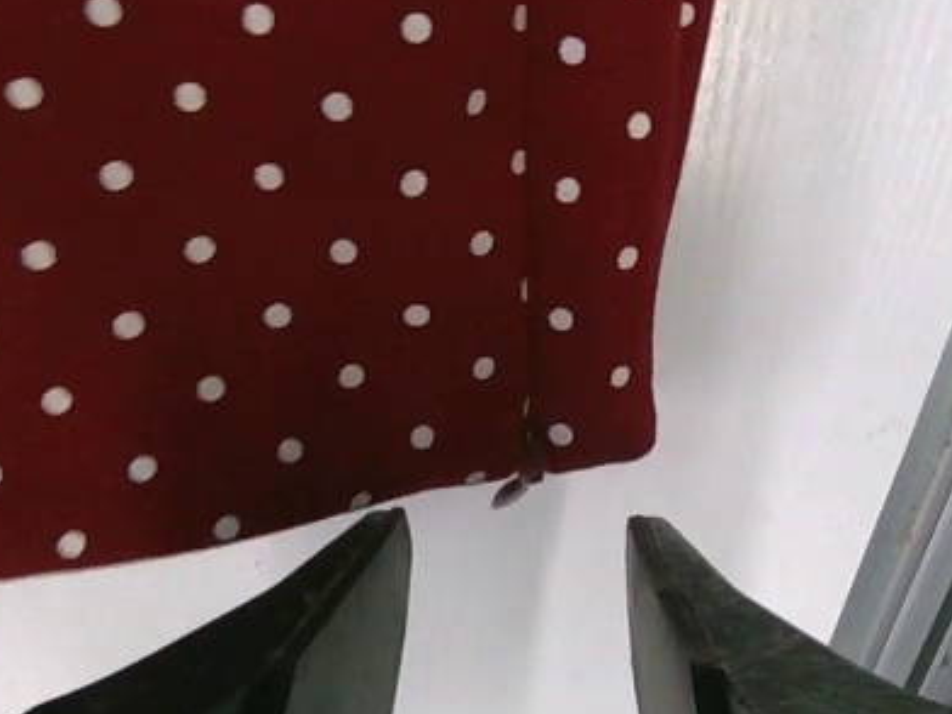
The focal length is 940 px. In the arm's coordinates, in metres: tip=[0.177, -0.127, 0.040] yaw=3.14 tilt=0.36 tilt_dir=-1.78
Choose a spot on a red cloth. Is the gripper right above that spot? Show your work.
Red cloth: at (117, 302)
Where the gripper would land: (521, 478)
Offset right in the picture ≈ -0.056 m
Offset up in the picture ≈ 0.039 m
Picture right, in the arm's axes = (cos(yaw), sin(yaw)) = (cos(3.14), sin(3.14)) = (-1.000, 0.002)
Picture up, in the arm's axes = (-sin(yaw), cos(yaw)) = (-0.002, -1.000)
Move = offset right × picture right + offset up × picture up = -0.056 × (-1.000, 0.002) + 0.039 × (-0.002, -1.000) = (0.056, -0.039) m
Goal = tip + move = (0.177, -0.127) + (0.056, -0.039) = (0.233, -0.166) m
Distance to move = √(0.056² + (-0.039)²) = 0.068 m
Lined up (within 0.02 m)? 0.068 ≥ 0.02, so no
